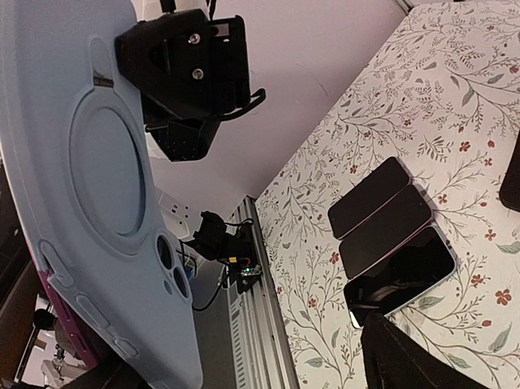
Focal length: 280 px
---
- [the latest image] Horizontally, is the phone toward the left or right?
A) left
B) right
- B)
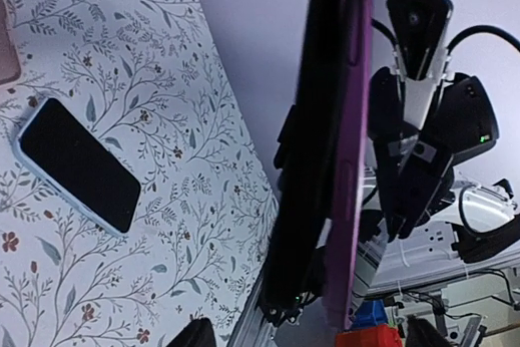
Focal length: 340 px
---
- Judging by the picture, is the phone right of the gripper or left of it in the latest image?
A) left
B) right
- A)
